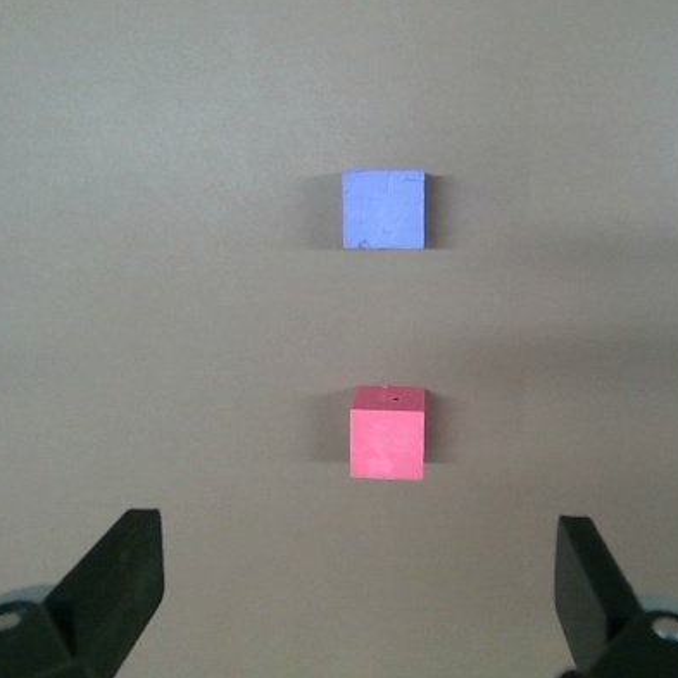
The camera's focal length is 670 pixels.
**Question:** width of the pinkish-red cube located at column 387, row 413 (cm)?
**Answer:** 5.9

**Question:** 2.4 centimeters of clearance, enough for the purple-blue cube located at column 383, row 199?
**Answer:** No.

